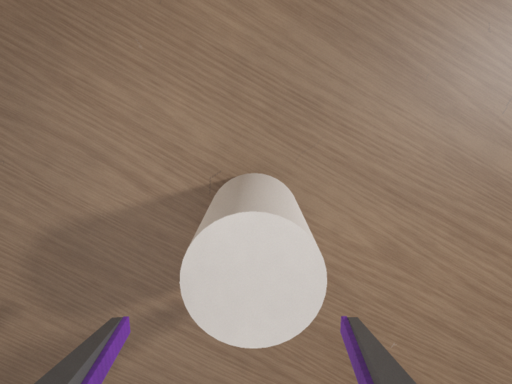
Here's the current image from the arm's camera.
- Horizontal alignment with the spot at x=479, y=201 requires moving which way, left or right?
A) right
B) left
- A)
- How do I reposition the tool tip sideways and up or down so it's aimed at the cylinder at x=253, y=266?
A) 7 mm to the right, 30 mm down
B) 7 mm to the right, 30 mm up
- B)
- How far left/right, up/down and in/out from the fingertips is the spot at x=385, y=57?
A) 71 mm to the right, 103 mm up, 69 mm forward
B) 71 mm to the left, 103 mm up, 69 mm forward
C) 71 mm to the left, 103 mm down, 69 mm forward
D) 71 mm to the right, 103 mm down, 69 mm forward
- A)
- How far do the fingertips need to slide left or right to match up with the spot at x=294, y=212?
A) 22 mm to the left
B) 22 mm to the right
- B)
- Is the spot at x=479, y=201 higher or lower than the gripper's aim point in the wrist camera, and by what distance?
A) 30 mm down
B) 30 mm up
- B)
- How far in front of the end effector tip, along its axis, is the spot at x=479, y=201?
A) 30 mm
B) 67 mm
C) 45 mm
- B)
